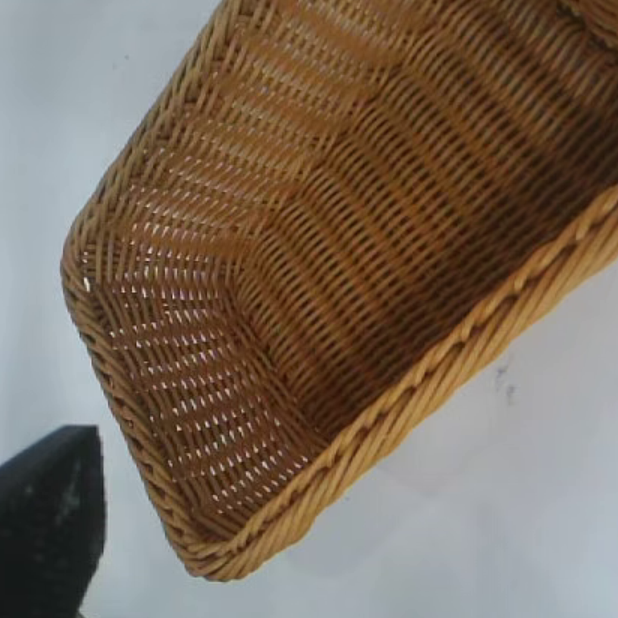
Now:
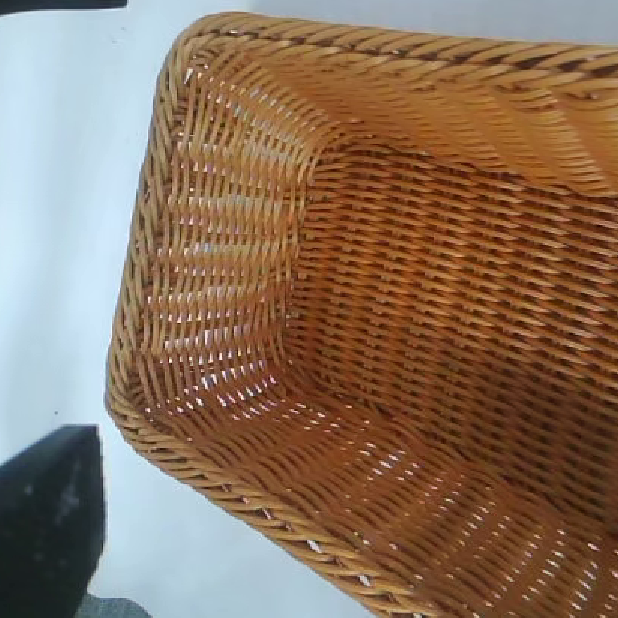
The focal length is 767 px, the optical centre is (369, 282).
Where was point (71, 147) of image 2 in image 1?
[69, 171]
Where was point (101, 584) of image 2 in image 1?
[99, 608]
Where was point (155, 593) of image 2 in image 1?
[153, 616]
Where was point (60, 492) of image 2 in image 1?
on the gripper
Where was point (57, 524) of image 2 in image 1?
on the gripper
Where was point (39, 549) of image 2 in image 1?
on the gripper
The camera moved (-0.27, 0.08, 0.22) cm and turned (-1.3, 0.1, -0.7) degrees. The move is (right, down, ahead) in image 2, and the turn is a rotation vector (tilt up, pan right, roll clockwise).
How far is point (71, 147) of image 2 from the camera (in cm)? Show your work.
Same point in image 1: (69, 171)
Lens distortion: small
With the camera's turn undone = (69, 171) rotated by (1.3, -0.1, 0.7) degrees = (68, 149)
Disparity in x = 68 - 71 = -3 px, too small to triangulate
Depth ≈ 50.8 cm
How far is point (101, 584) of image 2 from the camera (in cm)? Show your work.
Same point in image 1: (99, 608)
Lens distortion: small
With the camera's turn undone = (99, 608) rotated by (1.3, -0.1, 0.7) degrees = (96, 585)
Disparity in x = 96 - 101 = -5 px, too small to triangulate
Depth ≈ 46.3 cm
